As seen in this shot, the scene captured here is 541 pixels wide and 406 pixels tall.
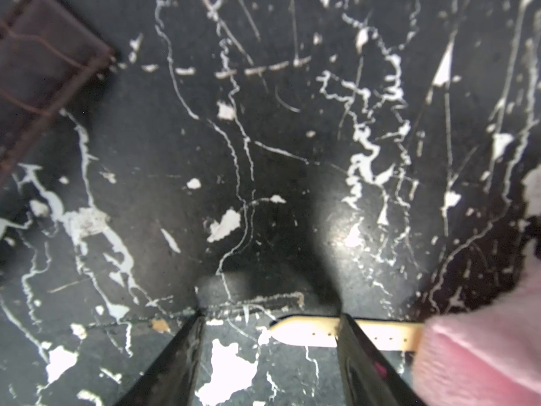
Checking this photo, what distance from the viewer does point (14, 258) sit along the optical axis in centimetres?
8.9

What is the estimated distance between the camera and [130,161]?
0.257ft

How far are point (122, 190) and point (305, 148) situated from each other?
0.217 ft

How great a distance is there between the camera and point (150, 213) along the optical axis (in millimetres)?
85

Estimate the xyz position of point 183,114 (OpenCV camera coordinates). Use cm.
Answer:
(-2.8, -2.7, 7.4)

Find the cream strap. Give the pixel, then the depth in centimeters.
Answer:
(307, 335), 10.5 centimeters

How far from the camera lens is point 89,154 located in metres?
0.08

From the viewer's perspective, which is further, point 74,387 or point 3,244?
point 74,387

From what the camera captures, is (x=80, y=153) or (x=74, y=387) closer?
(x=80, y=153)

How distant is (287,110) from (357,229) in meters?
0.05

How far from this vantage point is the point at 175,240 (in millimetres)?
89

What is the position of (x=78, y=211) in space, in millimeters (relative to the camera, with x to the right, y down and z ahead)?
(-70, 3, 84)

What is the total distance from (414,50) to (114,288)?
136mm

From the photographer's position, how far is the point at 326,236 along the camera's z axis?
90 millimetres

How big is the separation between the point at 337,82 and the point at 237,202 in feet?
0.17

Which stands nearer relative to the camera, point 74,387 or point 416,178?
point 416,178

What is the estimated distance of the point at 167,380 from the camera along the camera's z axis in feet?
0.21

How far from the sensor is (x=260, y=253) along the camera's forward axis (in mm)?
92
